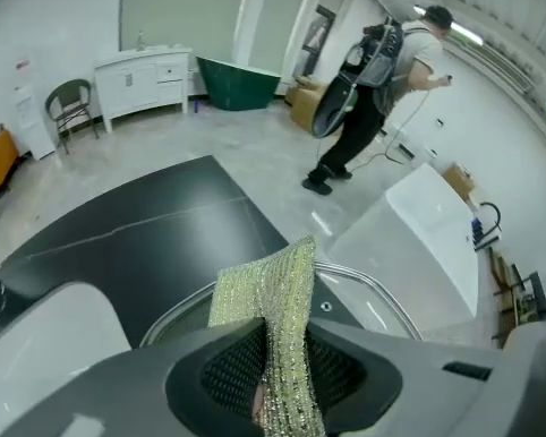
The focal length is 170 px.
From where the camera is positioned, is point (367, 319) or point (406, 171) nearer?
point (367, 319)

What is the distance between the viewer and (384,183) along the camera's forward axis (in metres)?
2.000

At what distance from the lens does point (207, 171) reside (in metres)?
0.243

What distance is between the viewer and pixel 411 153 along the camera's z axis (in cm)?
334.9

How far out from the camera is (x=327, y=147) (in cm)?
215.1

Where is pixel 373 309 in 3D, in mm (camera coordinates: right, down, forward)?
(631, 566, 883)

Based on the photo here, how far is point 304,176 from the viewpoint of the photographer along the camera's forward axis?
5.267ft

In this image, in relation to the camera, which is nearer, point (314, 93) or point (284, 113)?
point (314, 93)

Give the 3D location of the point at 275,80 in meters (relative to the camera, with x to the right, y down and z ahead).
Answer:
(0.020, -2.036, 2.198)

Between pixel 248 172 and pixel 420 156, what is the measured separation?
3836 millimetres

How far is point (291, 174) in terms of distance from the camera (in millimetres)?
1571

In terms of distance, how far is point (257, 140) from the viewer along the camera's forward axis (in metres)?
1.823

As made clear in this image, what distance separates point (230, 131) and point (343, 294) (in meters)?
1.939

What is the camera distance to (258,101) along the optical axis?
2.346 meters

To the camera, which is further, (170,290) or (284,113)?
(284,113)

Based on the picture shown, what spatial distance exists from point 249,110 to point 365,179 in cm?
189.1

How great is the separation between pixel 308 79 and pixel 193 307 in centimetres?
349.8

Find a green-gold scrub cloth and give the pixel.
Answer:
[275, 310]
